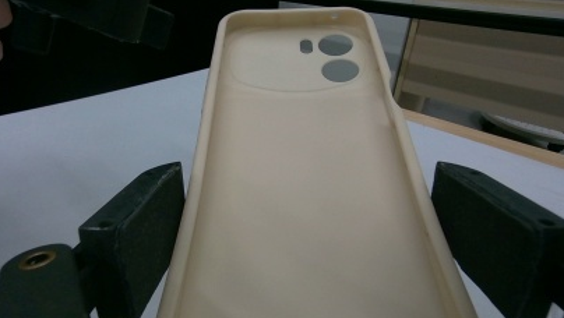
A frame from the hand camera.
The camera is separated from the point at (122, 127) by 37.2 cm.
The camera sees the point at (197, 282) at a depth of 8.5 cm.
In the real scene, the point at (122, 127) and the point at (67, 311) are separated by 37.0 cm, point to point.
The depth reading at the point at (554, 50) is 106.2 cm.
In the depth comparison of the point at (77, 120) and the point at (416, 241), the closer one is the point at (416, 241).
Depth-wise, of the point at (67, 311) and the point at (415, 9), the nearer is the point at (67, 311).
